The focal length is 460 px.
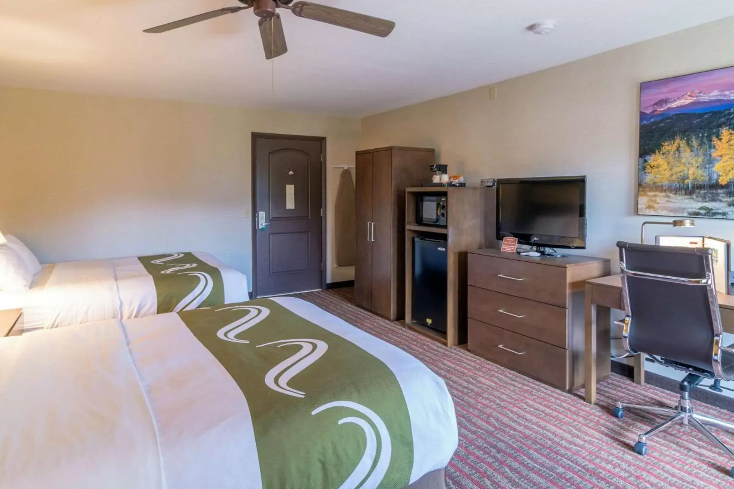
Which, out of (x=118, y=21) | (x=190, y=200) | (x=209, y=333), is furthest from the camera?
(x=190, y=200)

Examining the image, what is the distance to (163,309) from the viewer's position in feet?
11.0

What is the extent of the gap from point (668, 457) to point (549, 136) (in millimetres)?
2515

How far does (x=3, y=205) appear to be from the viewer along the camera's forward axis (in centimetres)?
443

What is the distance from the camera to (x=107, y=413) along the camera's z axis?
1.41 m

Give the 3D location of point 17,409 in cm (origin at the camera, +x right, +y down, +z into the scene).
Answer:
(-111, 53, 142)

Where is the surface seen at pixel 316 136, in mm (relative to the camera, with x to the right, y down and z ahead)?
(-684, -1437, 6109)

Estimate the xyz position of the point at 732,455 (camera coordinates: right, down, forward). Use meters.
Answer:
(1.80, 1.04, 2.27)

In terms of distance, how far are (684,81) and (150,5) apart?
334cm

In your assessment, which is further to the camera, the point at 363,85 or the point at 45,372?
the point at 363,85

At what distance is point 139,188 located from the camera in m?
5.06

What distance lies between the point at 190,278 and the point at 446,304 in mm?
2199

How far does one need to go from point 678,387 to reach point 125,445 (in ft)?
11.1

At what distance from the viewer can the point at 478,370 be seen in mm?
3553

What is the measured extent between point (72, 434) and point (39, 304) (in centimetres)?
224

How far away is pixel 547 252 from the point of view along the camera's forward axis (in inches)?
143

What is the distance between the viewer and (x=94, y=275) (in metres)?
3.64

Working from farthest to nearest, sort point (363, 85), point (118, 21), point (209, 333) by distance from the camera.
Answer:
point (363, 85) → point (118, 21) → point (209, 333)

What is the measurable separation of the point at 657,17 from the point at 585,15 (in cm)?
46

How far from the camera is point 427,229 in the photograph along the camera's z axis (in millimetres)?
4246

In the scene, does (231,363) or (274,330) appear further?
(274,330)

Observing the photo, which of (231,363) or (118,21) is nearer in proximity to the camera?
(231,363)

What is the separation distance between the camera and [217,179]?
550cm
